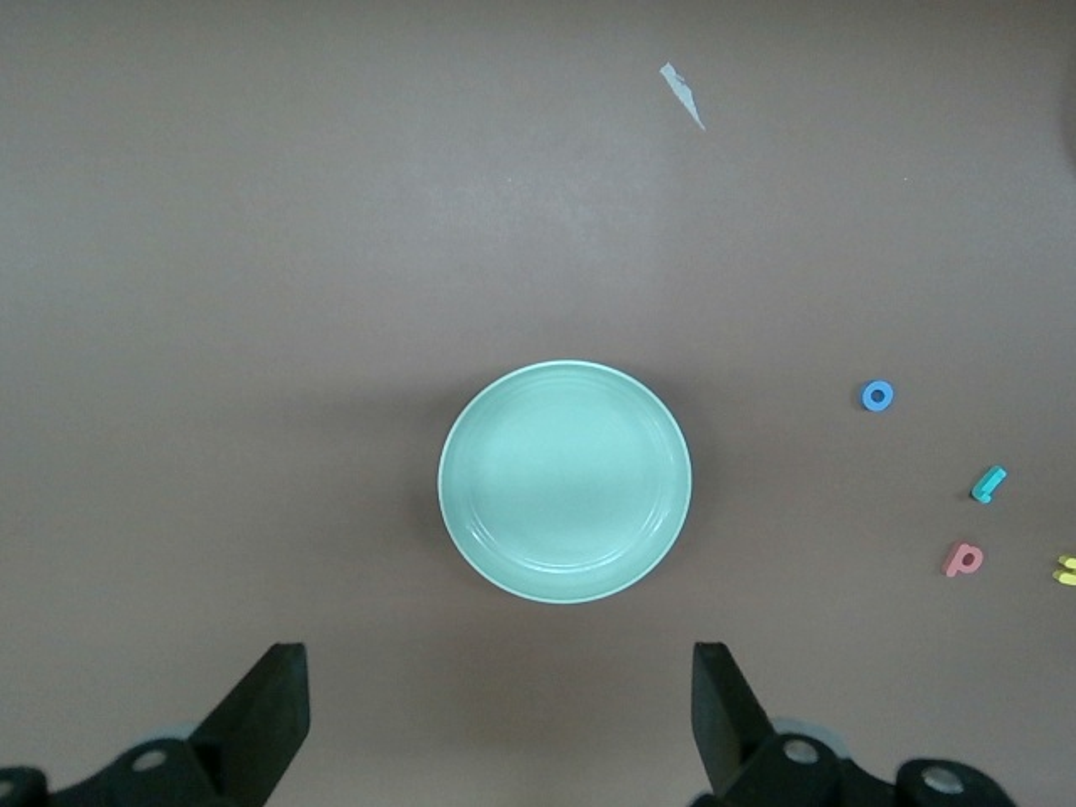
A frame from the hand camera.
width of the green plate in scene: 19.7 cm.
